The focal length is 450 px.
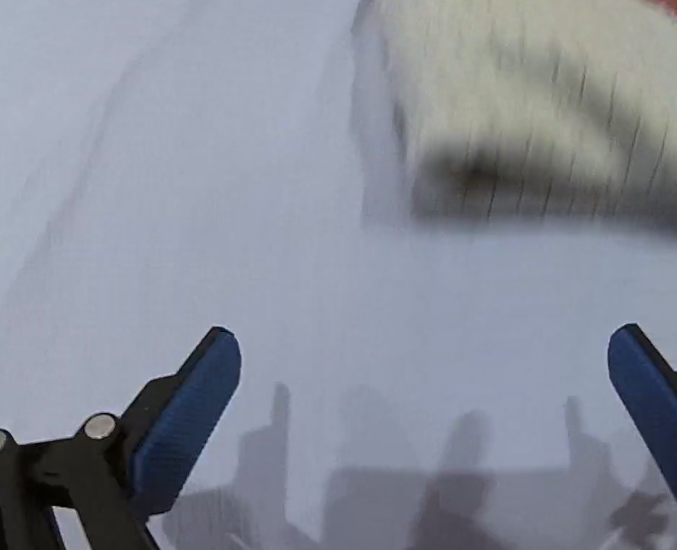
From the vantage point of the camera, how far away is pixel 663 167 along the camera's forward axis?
0.15 metres

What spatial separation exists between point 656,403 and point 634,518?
10.9cm

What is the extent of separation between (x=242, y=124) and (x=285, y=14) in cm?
9.8

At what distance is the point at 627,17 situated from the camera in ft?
0.67

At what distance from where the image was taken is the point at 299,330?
169 mm

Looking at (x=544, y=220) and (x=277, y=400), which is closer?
(x=277, y=400)

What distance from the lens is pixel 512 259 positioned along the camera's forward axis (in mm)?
185

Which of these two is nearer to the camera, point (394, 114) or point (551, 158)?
point (551, 158)

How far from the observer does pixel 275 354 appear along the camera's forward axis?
164mm

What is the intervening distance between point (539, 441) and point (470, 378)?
38 mm

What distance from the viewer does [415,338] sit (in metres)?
0.17

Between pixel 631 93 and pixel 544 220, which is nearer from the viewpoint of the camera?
pixel 631 93

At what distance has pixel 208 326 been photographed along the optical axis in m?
0.17

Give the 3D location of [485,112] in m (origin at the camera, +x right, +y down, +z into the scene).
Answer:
(0.053, -0.059, 0.148)

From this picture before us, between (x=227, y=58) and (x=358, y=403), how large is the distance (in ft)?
0.64

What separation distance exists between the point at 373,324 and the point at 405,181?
7.0cm

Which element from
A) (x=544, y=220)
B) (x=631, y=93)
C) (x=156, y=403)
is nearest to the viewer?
(x=156, y=403)

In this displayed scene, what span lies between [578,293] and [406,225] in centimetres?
8.4

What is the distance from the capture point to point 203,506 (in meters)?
0.14

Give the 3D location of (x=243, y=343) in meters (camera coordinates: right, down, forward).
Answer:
(-0.036, 0.026, 0.165)

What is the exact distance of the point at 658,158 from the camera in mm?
153

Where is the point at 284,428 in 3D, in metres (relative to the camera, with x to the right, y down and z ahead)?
(-0.021, 0.055, 0.153)

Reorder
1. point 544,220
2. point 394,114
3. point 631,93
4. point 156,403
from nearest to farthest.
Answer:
1. point 156,403
2. point 631,93
3. point 544,220
4. point 394,114
